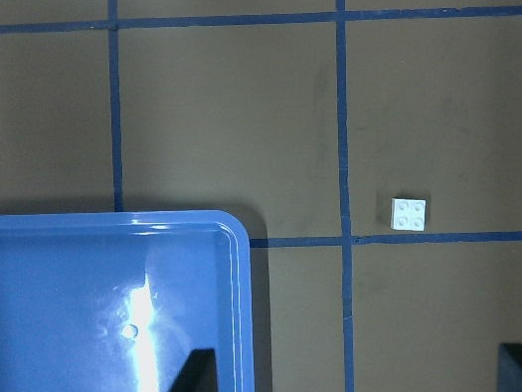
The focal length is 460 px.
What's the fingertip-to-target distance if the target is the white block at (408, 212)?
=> 32.8 centimeters
